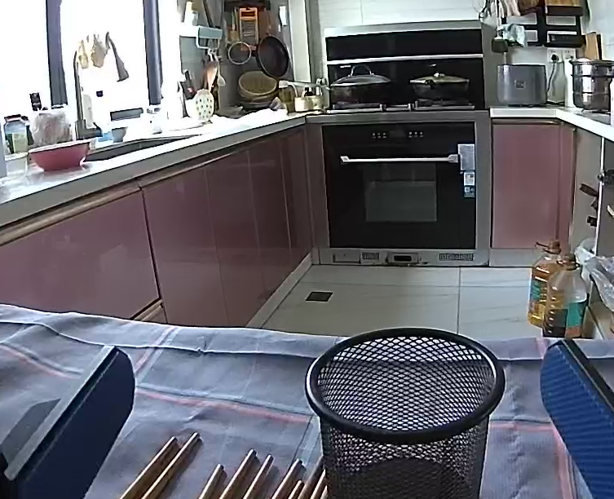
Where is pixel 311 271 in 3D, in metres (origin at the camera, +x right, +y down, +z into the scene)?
(0.025, 0.113, 2.599)

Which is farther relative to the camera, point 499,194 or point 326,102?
point 326,102

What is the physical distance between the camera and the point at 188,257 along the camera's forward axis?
145.7cm

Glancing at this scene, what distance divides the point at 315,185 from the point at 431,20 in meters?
1.20

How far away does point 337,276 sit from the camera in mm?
2517

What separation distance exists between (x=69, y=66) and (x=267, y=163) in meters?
0.94

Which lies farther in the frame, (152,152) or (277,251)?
(277,251)

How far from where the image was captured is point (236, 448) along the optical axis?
0.31m

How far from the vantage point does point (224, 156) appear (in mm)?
1682

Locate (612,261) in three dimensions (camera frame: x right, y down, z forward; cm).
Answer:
(103.4, 5.7, 147.4)

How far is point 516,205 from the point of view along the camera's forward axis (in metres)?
2.29

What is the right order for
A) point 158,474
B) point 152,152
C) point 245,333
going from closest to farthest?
1. point 158,474
2. point 245,333
3. point 152,152

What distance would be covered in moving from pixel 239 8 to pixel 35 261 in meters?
2.33

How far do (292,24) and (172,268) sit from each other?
2.02 meters

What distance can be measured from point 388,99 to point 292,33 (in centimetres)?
78.8

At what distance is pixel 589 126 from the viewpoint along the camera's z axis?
4.938 feet

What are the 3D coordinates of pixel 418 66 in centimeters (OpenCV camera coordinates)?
(59.9, -98.3, 252.4)

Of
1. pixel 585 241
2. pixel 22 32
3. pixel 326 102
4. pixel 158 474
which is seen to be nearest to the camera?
pixel 158 474

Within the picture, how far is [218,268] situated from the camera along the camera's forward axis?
1.65m

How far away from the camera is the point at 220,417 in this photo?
0.35 m

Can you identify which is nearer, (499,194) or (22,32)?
(22,32)

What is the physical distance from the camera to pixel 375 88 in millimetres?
2484

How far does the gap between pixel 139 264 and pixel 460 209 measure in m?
1.68
